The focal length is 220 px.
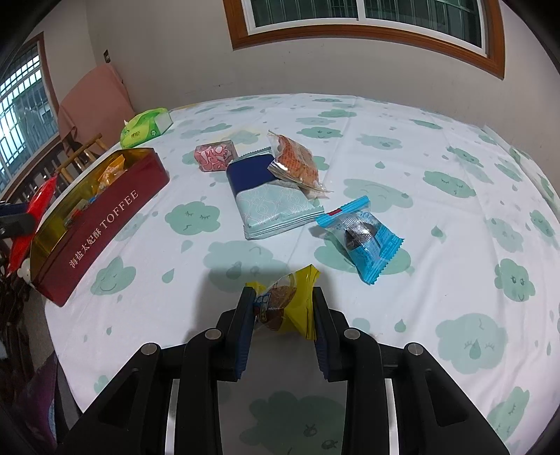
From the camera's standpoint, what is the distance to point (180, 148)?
1.107ft

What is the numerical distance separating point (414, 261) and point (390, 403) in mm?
99

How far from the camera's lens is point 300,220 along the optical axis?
0.541 ft

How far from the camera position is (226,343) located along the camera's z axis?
75mm

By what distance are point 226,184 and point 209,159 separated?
0.042m

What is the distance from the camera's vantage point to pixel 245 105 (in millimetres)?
473

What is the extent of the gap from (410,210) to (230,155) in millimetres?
199

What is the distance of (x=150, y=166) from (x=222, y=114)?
0.992 feet

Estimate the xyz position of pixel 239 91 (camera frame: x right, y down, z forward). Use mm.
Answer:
(-280, -971, 1191)

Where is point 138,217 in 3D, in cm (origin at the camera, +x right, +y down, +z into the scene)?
(-17.2, -2.3, 21.8)

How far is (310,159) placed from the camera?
20.8 centimetres

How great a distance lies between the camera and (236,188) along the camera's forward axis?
19.4cm

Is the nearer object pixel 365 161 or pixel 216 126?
pixel 365 161

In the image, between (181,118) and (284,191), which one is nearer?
(284,191)

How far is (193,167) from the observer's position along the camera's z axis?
27.4 cm

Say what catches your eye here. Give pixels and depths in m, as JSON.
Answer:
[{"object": "cloud-print tablecloth", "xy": [438, 168], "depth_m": 0.207}, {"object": "blue-wrapped snack", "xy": [361, 238], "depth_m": 0.130}, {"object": "blue-and-white packet", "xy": [270, 200], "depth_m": 0.172}, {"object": "yellow candy", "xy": [284, 301], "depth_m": 0.102}]

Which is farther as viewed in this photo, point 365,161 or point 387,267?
point 365,161

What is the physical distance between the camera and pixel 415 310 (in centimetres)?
11.2
